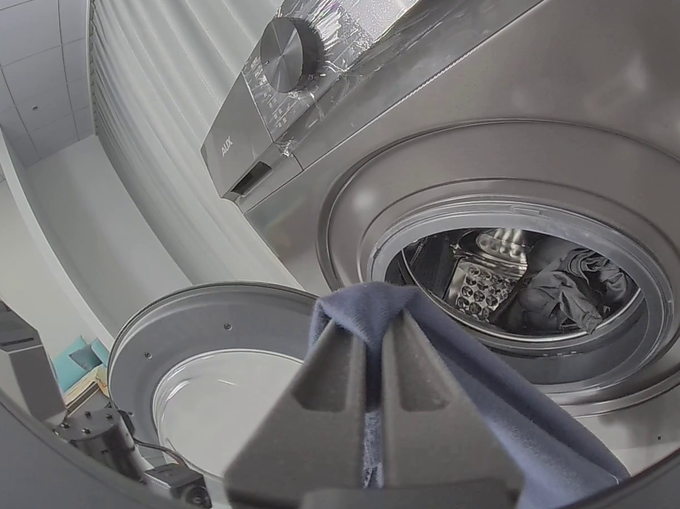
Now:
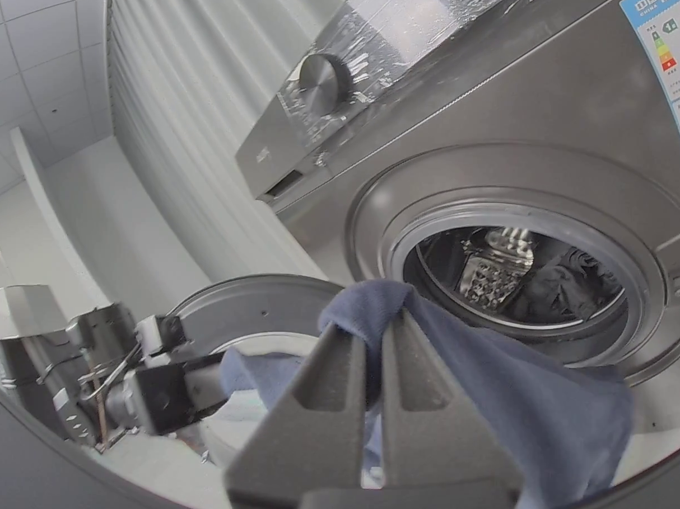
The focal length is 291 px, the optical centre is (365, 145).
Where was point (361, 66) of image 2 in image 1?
[333, 29]
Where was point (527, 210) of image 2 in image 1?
[533, 207]
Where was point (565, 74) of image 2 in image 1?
[590, 27]
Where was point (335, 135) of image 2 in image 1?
[303, 116]
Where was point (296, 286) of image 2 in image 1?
[263, 297]
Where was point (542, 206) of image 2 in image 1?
[550, 202]
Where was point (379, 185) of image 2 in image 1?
[357, 178]
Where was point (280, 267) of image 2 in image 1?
[256, 275]
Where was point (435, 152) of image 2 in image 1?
[424, 135]
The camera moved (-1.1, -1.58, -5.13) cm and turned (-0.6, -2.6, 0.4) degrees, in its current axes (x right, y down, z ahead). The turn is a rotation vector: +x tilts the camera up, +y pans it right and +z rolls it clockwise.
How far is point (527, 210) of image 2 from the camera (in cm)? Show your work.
Match in image 1: (533, 207)
Lens distortion: too large to triangulate
Depth ≈ 23.0 cm
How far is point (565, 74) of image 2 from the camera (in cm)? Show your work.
Match in image 1: (590, 27)
Lens distortion: too large to triangulate
Depth ≈ 16.5 cm
